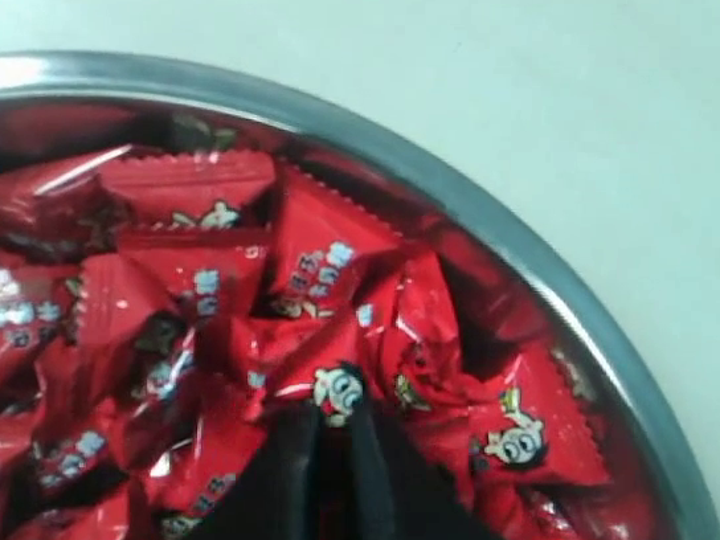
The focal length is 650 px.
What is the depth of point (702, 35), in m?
0.176
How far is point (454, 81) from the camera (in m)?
0.164
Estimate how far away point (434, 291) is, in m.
0.134
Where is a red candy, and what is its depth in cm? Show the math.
Pixel: (204, 191)
Edge pixels: (118, 198), (267, 186)
Span in the image = √((267 - 118)² + (198 - 186)²) = 149 px
Real span ≈ 2.7 cm
Distance = focal length × real span / span in the image = 650 × 2.7 / 149 = 11.8 cm
